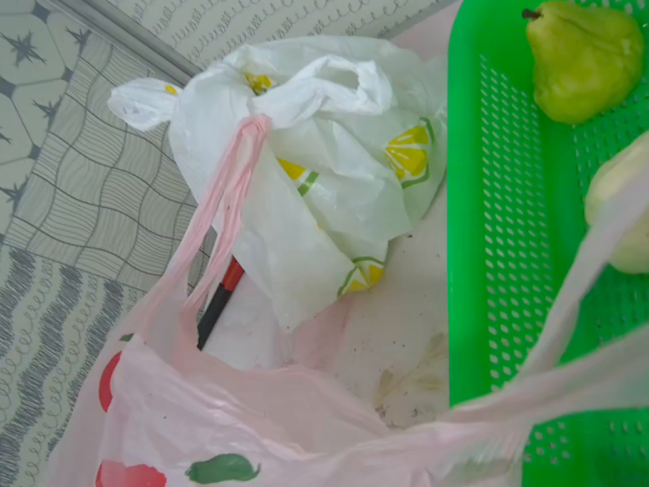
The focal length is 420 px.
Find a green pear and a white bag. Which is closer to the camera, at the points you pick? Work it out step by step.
Green pear: at (588, 42), depth ~ 25.9 cm
White bag: at (350, 172), depth ~ 32.5 cm
Depths: 25.9 < 32.5
Closer to the camera: green pear
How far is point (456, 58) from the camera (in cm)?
28.9
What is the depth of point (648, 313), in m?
0.246
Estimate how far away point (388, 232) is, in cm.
35.4
